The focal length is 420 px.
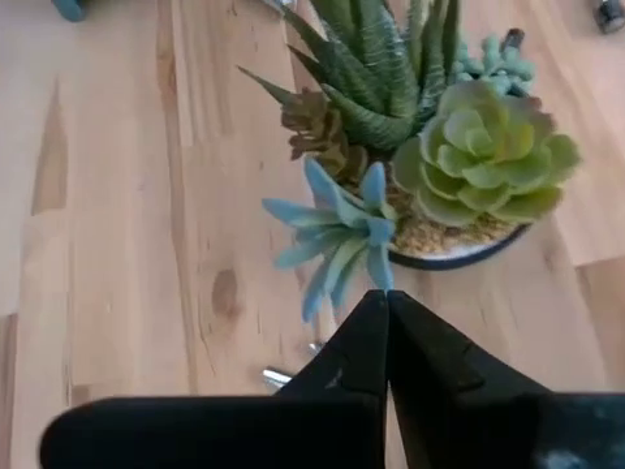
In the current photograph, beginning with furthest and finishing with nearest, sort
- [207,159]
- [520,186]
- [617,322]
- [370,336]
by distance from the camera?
[207,159] → [617,322] → [520,186] → [370,336]

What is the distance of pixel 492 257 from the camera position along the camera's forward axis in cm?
22.5

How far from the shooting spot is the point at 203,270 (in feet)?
0.91

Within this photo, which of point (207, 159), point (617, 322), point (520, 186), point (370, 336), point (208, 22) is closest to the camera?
point (370, 336)

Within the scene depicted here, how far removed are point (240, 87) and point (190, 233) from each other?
0.358 ft

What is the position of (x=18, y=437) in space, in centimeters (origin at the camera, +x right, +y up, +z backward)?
(-18.8, -13.0, -28.6)

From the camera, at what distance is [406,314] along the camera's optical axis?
0.09 m

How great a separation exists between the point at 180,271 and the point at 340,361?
0.23m

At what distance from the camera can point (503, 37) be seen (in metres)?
0.26

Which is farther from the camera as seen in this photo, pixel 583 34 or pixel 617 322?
pixel 583 34

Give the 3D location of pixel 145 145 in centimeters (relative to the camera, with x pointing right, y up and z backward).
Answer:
(-12.0, 6.4, -31.6)

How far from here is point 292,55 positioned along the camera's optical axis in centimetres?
30.0

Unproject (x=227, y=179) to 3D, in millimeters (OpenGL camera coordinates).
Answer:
(-56, 37, -289)

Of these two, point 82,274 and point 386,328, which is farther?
point 82,274

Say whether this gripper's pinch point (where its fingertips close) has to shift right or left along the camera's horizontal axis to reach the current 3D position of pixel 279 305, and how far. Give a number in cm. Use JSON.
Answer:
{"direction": "left", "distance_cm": 3.9}

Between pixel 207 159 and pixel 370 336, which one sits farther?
pixel 207 159

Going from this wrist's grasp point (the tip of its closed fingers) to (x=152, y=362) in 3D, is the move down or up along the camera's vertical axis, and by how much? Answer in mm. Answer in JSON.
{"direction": "down", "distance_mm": 61}

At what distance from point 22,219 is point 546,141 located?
0.35 meters

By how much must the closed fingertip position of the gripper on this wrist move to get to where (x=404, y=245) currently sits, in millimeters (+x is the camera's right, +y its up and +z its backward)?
(20, 14, -73)

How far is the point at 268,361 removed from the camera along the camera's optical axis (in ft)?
0.82

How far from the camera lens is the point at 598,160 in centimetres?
22.2

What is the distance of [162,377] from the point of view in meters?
0.27

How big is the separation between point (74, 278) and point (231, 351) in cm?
13.0

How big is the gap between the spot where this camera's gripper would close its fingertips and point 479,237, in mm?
82

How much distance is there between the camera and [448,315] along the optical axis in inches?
8.90

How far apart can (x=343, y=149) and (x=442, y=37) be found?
64 mm

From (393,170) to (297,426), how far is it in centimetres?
14.6
